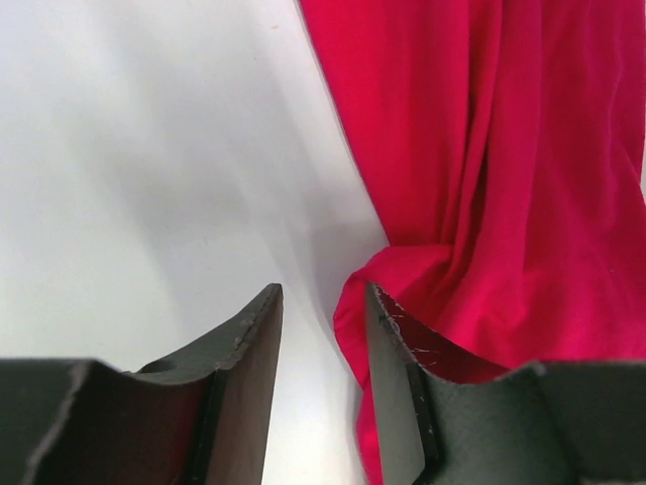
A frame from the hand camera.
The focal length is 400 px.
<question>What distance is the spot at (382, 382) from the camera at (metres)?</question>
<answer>0.10 metres</answer>
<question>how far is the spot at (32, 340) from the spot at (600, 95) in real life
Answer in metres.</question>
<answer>0.27 metres</answer>
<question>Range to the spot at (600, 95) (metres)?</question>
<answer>0.18 metres</answer>
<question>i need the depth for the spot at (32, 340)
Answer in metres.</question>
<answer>0.17 metres</answer>
